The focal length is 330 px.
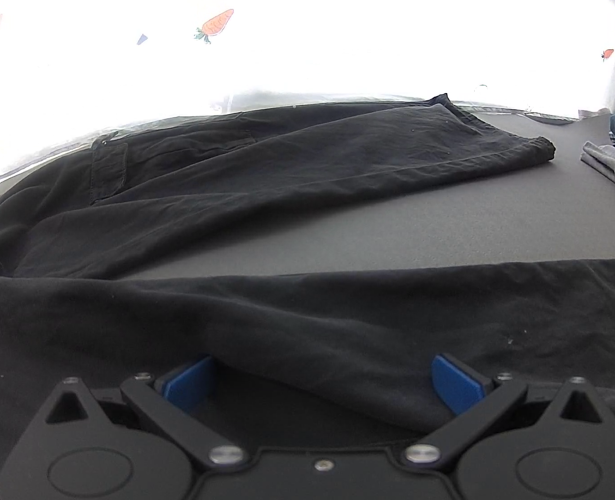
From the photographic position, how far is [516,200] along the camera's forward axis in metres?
0.28

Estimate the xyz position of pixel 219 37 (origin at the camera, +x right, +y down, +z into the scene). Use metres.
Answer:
(-0.132, -0.313, 0.415)

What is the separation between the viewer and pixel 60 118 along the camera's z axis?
18.12 inches

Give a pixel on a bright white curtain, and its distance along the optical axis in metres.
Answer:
[320,31], 0.420 metres

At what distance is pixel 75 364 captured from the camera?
13.2cm

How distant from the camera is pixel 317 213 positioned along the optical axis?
260mm

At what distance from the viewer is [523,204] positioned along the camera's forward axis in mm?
275

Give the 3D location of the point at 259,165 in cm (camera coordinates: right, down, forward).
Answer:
(-4.7, -8.3, 32.3)

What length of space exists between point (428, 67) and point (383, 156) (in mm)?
273

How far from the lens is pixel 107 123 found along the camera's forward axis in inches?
19.36

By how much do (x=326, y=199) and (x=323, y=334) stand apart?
0.15 meters

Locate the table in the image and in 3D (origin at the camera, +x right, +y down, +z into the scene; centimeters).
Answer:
[455,225], at (11.6, -2.1, 24.8)

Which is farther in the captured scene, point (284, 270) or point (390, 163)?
point (390, 163)

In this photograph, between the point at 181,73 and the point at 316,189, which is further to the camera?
the point at 181,73

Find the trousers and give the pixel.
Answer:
(275, 180)

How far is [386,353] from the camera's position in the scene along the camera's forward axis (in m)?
0.13

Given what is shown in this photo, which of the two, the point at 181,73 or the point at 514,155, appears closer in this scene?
the point at 514,155

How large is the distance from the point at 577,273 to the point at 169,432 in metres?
0.25

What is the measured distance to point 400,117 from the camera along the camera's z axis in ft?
1.38

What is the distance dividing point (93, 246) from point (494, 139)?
480mm
